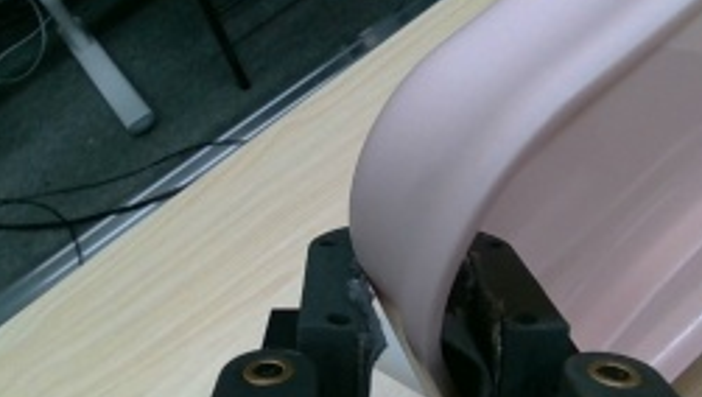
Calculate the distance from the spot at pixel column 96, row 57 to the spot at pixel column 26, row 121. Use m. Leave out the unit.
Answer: 0.24
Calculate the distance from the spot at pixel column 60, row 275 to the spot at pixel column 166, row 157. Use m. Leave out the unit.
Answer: 0.33
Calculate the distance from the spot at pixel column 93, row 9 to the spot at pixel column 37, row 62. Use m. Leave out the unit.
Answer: 0.22
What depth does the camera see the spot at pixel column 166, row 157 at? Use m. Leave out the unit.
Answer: 1.36
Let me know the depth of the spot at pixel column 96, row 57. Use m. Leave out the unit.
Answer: 1.55
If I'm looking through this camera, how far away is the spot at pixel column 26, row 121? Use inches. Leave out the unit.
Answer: 60
